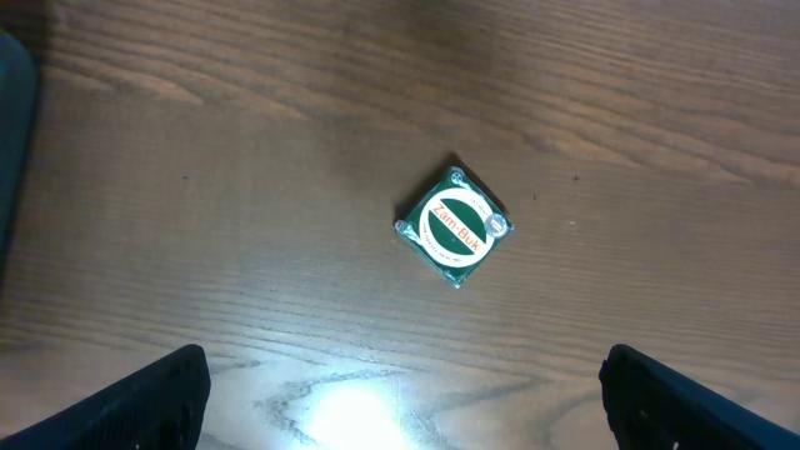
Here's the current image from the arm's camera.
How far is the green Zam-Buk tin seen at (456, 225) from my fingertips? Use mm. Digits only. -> 202
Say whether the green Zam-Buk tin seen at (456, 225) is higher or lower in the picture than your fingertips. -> higher
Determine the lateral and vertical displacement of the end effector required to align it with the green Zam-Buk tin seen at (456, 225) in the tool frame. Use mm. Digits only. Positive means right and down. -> [38, 56]
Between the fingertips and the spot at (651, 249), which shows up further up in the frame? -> the spot at (651, 249)
